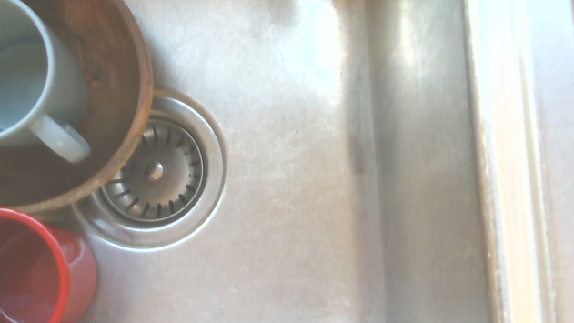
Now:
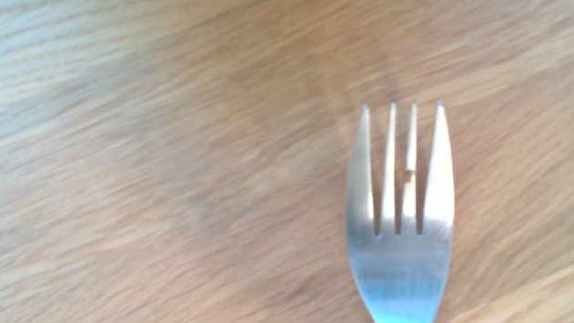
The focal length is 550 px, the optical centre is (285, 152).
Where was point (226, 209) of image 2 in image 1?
out of view
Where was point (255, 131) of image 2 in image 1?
out of view
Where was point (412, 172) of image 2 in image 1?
out of view
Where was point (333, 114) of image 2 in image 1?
out of view
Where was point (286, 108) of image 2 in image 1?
out of view
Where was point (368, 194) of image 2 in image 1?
out of view
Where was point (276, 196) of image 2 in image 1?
out of view
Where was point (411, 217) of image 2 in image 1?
out of view
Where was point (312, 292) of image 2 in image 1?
out of view
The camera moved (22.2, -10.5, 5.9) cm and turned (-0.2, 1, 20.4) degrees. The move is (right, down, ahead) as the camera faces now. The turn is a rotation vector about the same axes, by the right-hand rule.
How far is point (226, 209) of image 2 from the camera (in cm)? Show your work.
In image 1: out of view, so can't triangulate
Depth ~ 18.4 cm
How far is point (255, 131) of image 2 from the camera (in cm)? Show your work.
In image 1: out of view, so can't triangulate
Depth ~ 18.4 cm
